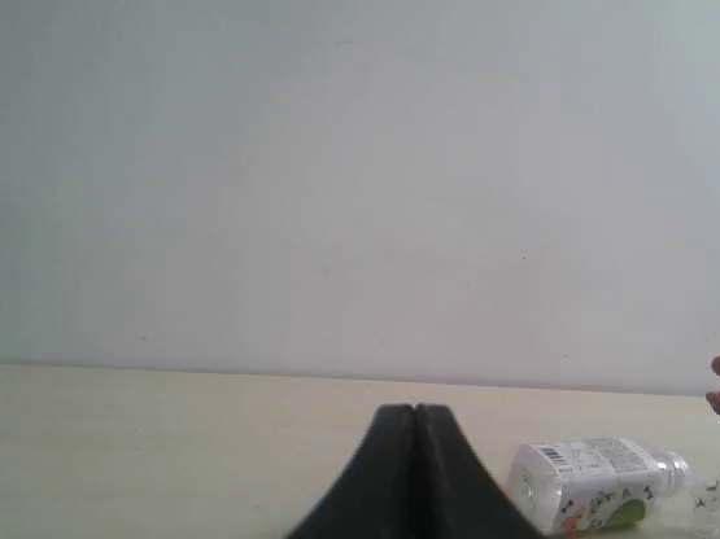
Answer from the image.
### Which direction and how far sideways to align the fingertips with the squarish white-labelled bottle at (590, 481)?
Right: 5.5 inches.

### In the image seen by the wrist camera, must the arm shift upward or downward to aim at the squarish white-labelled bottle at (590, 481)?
Down.

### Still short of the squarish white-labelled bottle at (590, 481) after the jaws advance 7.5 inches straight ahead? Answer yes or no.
Yes.

